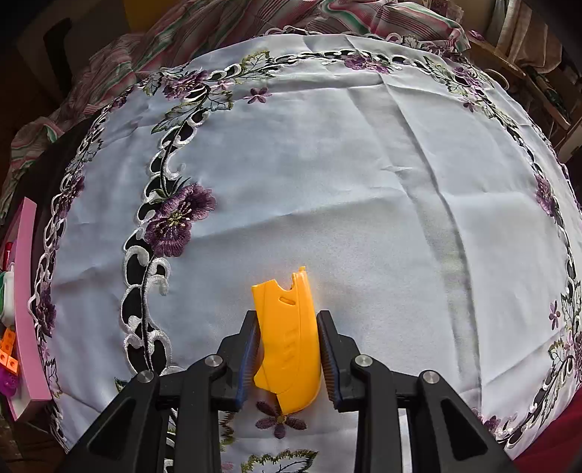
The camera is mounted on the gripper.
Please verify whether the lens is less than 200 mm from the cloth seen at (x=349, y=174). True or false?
true
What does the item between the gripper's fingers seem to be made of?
It seems to be made of smooth, hard plastic.
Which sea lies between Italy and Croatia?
The Adriatic Sea.
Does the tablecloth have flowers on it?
Yes, purple ones.
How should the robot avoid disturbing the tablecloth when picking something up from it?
Lift straight up without dragging the fabric.
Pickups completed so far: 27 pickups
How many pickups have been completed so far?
So far, 27 pickups have been completed.
